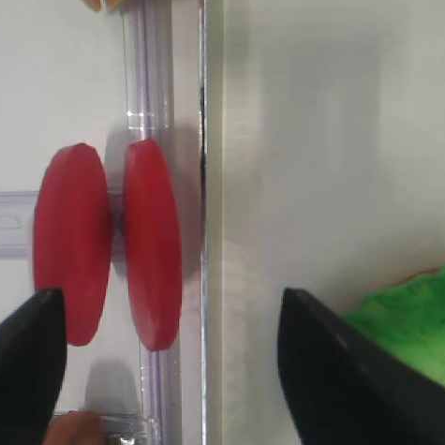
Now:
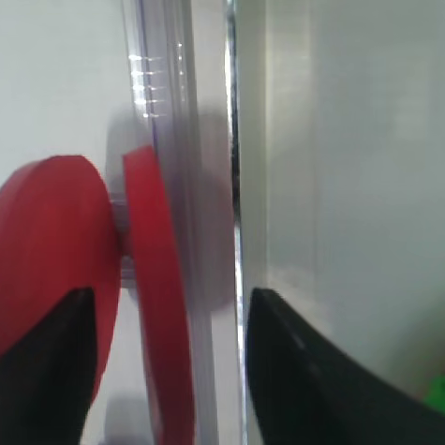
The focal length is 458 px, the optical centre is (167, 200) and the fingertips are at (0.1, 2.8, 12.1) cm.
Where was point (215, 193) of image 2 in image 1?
[186, 188]
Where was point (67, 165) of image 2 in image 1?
[87, 153]
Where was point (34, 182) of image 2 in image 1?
[71, 165]
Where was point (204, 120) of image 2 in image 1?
[179, 133]
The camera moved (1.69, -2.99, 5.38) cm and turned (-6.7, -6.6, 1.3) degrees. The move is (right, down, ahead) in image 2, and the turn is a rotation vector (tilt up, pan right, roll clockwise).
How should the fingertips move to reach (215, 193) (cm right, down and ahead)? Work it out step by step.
Same point in image 1: (186, 188)
Lens distortion: small
Corrected for the turn = (186, 188) rotated by (6.7, 6.6, -1.3) degrees = (239, 132)
Parallax in y = 132 - 193 = -61 px
Pixels from centre = 132 - 200 = -68 px
Depth = (focal length · move down - pixels from centre · move ahead) / parallax = (458 · (-2.99) - (-68) · 5.38) / (-61) = (-1369.42 - (-365.84)) / (-61) = -1003.58 / (-61) = 16.5 cm
Right of the camera = (x - centre x) · depth / focal length = (215 - 167) · 16.5 / 458 = 1.7 cm
Down from the camera = (y - centre y) · depth / focal length = (193 - 200) · 16.5 / 458 = -0.3 cm
From the fingertips = (right, down, depth) - fingertips = (1.7, -0.3, 16.5) - (0.1, 2.8, 12.1) = (1.6, -3.1, 4.4) cm
Between the fingers? no
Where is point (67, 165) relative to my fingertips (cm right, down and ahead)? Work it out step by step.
Same point in image 1: (87, 153)
Lens distortion: small
Corrected for the turn = (87, 153) rotated by (6.7, 6.6, -1.3) degrees = (138, 100)
Parallax in x = 138 - 67 = 71 px
Pixels from centre = 138 - 167 = -29 px
Depth = (focal length · move right - pixels from centre · move ahead) / parallax = (458 · 1.69 - (-29) · 5.38) / 71 = (774.02 - (-156.02)) / 71 = 930.04 / 71 = 13.1 cm
Right of the camera = (x - centre x) · depth / focal length = (67 - 167) · 13.1 / 458 = -2.9 cm
Down from the camera = (y - centre y) · depth / focal length = (165 - 200) · 13.1 / 458 = -1.0 cm
From the fingertips = (right, down, depth) - fingertips = (-2.9, -1.0, 13.1) - (0.1, 2.8, 12.1) = (-3.0, -3.8, 1.0) cm
Between the fingers? no
